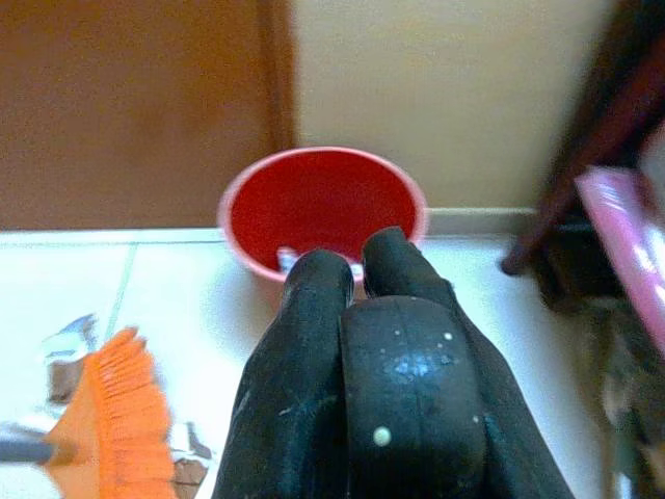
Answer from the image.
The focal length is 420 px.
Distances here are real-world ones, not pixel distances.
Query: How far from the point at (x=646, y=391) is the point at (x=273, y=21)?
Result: 0.742 meters
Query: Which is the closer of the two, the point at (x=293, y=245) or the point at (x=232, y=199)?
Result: the point at (x=232, y=199)
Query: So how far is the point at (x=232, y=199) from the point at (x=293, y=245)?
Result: 0.214 meters
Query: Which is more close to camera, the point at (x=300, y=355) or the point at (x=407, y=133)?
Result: the point at (x=300, y=355)
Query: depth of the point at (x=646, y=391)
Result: 0.610 meters
